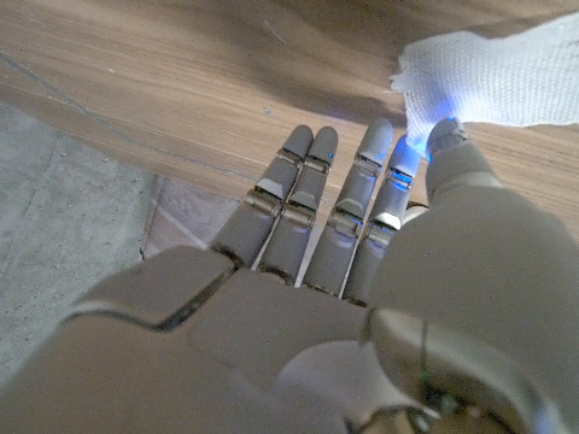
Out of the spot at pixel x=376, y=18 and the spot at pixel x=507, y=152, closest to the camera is the spot at pixel x=376, y=18.
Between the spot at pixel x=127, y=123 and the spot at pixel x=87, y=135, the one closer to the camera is the spot at pixel x=127, y=123.
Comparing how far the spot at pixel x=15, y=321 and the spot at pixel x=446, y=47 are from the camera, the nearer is the spot at pixel x=446, y=47.
